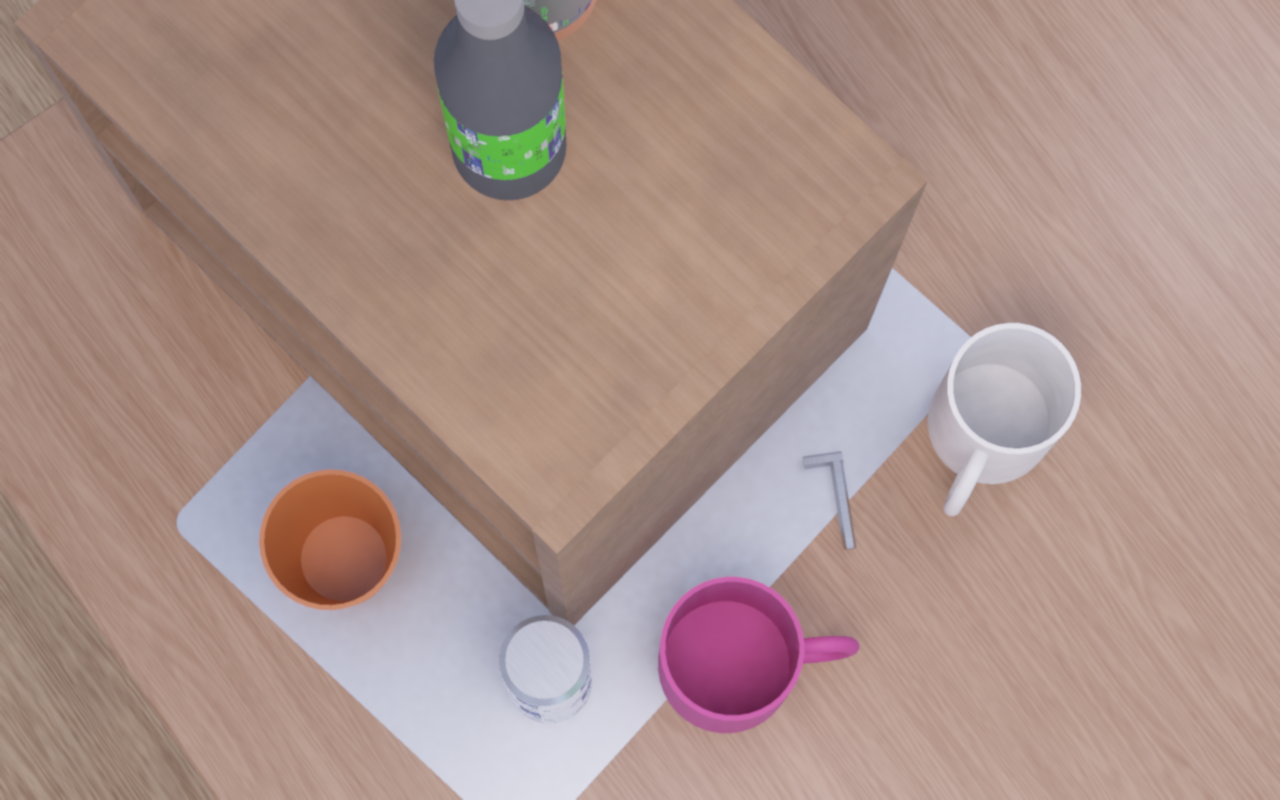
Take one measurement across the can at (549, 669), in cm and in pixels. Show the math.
True span: about 5.3 cm
Endpoints: (499, 669), (590, 669)
Apparent span = 590 - 499 = 91 px
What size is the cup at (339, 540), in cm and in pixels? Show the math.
True span: about 8.6 cm
Endpoints: (259, 540), (400, 540)
Apparent span = 400 - 259 = 141 px
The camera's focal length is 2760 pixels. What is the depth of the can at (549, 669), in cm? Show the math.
Distance = focal length * true span / apparent span = 2760 * 5.3 / 91 = 160.7 cm
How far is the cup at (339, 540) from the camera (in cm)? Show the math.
Distance = focal length * true span / apparent span = 2760 * 8.6 / 141 = 168.3 cm
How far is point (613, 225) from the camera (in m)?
1.422
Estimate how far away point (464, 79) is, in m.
1.268
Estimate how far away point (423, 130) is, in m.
1.431
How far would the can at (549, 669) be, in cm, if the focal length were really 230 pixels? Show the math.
Distance = focal length * true span / apparent span = 230 * 5.3 / 91 = 13.4 cm
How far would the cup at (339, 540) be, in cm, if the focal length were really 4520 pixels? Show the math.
Distance = focal length * true span / apparent span = 4520 * 8.6 / 141 = 275.7 cm
